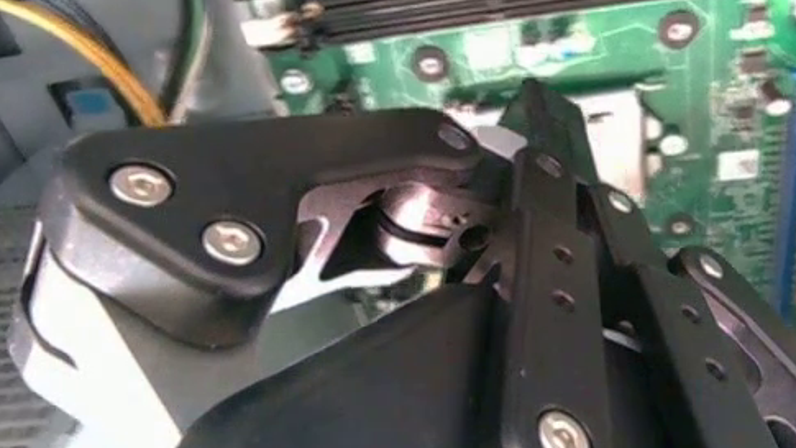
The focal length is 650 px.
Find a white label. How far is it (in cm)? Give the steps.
Pixel: (737, 164)
Opposite edges: (718, 165), (759, 165)
Size in pixels = 759 - 718 = 41 px
Physical size ≈ 1.4 cm
Distance from the camera = focal length · physical size / size in pixels = 650 · 1.4 / 41 = 22.2 cm
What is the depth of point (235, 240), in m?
0.074
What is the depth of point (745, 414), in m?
0.082
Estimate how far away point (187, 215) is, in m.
0.073
